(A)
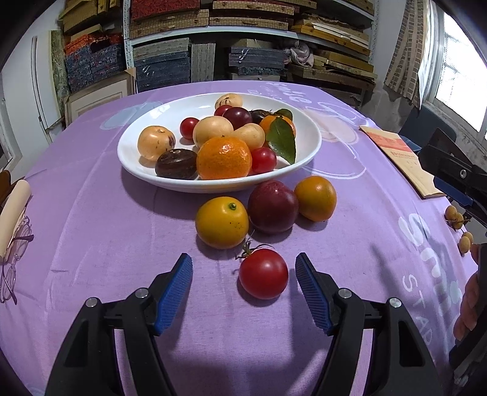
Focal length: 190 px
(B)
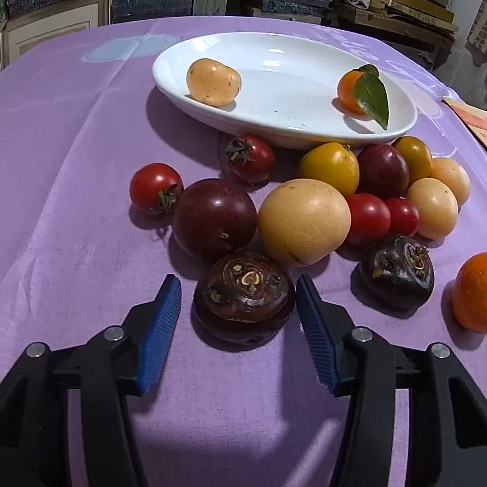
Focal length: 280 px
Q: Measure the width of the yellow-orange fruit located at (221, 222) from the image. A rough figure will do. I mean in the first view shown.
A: 4 cm or so.
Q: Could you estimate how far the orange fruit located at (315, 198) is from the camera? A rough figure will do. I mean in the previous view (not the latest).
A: It's roughly 14 cm from the lens.
